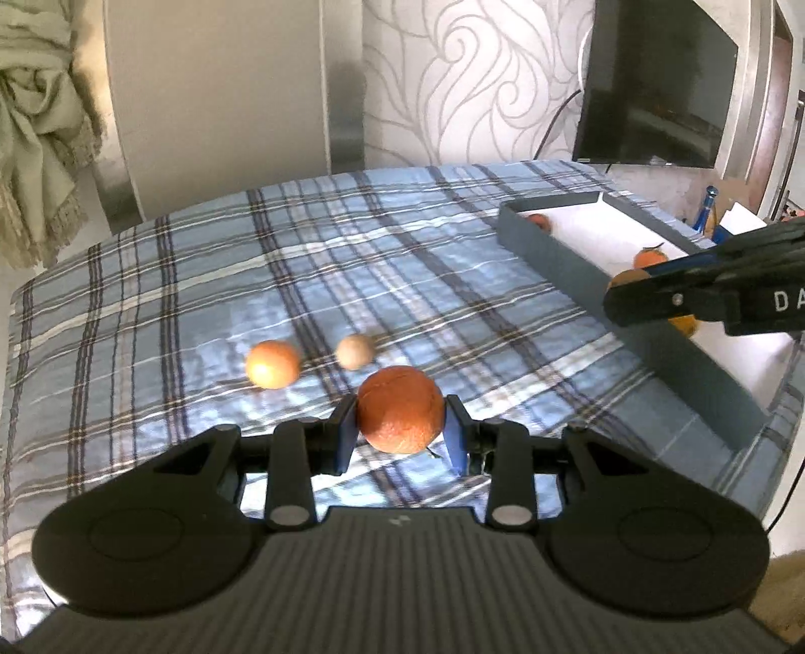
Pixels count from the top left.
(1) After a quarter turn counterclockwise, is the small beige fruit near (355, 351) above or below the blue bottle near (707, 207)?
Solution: Below
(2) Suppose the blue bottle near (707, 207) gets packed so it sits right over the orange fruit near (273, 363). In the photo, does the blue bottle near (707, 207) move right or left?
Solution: Left
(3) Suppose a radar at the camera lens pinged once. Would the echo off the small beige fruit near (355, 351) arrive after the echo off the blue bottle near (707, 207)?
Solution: No
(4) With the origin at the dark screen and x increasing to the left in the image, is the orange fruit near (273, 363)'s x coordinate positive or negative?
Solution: Positive
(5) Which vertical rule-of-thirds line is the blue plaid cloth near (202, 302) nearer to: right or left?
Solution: Left
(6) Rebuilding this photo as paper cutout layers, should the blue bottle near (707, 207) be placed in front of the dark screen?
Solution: No
